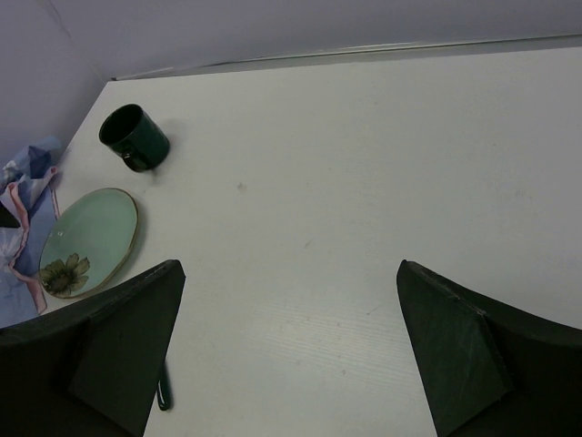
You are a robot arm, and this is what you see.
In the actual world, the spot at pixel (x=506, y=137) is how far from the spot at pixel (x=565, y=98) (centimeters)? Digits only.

8.7

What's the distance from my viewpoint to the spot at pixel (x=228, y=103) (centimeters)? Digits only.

66.1

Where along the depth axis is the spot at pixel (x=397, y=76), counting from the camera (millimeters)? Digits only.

550

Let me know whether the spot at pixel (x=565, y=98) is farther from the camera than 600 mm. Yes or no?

No.

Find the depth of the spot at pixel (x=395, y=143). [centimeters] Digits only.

49.1

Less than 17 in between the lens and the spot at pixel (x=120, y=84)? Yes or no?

No.

